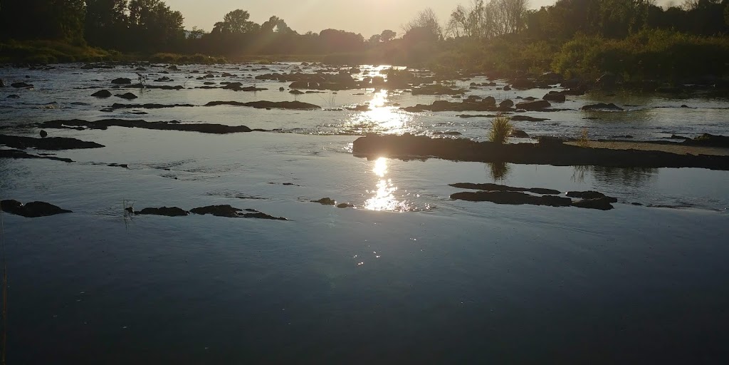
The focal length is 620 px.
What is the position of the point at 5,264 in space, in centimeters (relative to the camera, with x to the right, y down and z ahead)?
(-413, 95, 710)

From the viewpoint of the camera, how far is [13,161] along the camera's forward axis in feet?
44.9

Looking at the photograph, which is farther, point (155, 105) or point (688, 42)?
point (688, 42)

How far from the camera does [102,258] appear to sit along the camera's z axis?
740cm

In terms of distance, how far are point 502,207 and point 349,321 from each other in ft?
15.8

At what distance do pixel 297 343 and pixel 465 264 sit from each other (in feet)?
8.77

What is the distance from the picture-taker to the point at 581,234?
8.52 m

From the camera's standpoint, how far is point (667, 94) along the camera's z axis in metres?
33.0

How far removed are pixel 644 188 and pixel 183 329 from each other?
9047mm

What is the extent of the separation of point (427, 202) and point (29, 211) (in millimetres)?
6129

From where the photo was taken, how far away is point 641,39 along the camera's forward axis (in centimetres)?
4656

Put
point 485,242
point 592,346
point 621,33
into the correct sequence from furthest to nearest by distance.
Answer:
1. point 621,33
2. point 485,242
3. point 592,346

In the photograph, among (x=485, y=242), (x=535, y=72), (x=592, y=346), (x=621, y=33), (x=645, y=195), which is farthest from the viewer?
(x=621, y=33)

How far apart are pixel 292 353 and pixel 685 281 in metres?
4.52

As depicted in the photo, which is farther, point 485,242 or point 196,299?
point 485,242

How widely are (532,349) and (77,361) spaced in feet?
12.5

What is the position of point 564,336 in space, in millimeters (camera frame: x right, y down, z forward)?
(1815, 1396, 5586)

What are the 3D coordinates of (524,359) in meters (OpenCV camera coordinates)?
(1.35, 1.49, 5.20)

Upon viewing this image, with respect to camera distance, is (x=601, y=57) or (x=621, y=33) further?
(x=621, y=33)

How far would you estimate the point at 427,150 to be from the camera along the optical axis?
50.4ft

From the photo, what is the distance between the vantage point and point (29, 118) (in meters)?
21.7

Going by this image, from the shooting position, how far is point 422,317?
5.93 meters

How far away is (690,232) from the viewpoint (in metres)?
8.70
